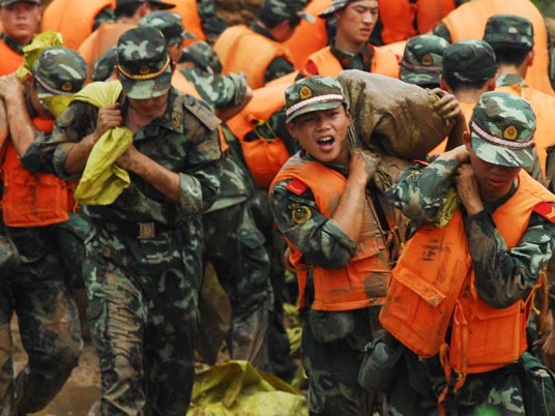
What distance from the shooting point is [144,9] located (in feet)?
74.8

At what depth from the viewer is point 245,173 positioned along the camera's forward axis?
20.2 metres

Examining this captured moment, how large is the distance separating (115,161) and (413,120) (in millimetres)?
1919

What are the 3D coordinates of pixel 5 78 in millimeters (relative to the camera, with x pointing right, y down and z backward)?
(-1631, -780, -17328)

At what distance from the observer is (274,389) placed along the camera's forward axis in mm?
18500

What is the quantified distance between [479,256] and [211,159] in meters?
4.23

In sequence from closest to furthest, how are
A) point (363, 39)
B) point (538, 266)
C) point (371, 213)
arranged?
point (538, 266) < point (371, 213) < point (363, 39)

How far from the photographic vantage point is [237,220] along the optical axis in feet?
64.8

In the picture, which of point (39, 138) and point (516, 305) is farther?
point (39, 138)

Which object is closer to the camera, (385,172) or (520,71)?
(385,172)

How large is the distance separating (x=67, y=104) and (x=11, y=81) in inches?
23.2

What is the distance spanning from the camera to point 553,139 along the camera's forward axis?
16234 mm

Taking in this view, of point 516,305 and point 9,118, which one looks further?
point 9,118

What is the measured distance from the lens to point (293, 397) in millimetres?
18187

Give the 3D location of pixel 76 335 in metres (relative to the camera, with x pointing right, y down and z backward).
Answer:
(-1.23, 0.78, -17.70)

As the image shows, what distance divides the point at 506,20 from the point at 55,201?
2928 millimetres

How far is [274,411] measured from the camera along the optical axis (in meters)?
17.9

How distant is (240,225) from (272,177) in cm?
88

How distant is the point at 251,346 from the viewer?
20031 millimetres

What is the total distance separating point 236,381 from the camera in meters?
18.1

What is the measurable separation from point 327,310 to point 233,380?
4183 mm

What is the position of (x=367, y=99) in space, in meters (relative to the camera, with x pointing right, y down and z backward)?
(0.44, -0.53, -14.05)

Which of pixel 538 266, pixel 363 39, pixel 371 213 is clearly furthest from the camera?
pixel 363 39
